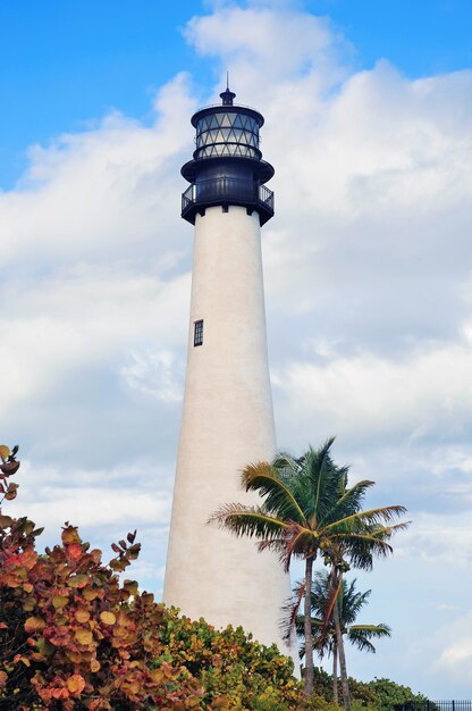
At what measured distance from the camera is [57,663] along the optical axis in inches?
429

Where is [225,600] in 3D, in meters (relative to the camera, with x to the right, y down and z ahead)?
(-0.41, 9.41, 40.53)

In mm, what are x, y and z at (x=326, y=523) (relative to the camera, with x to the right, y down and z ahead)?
(2922, 5421, 34125)

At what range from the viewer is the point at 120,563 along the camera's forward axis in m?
12.0

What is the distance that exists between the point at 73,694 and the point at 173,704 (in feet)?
4.44

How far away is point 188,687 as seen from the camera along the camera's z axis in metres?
12.4

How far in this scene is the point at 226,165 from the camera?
4609 cm

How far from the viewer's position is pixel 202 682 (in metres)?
29.5

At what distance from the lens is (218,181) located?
4569cm

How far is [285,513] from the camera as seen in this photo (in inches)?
1350

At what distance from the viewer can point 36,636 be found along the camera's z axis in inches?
436

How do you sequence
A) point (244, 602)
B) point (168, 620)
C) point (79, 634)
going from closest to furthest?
point (79, 634) < point (168, 620) < point (244, 602)

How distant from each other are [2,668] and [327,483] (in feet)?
77.0

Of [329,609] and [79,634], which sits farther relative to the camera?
[329,609]

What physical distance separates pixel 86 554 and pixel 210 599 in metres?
30.0

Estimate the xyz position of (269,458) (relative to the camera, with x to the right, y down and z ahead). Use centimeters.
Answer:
(136, 416, 4272)

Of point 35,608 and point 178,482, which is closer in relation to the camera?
point 35,608

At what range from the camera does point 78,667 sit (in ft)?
35.6

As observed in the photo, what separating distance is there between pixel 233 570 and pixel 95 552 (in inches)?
1182

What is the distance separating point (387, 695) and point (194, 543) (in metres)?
13.9

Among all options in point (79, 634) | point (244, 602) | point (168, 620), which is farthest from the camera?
point (244, 602)

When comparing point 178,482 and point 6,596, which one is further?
point 178,482

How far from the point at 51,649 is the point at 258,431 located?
104 ft
